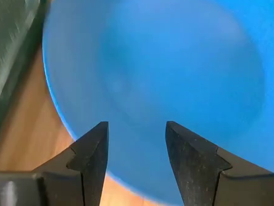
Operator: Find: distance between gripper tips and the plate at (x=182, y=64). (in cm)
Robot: around 9.5 cm
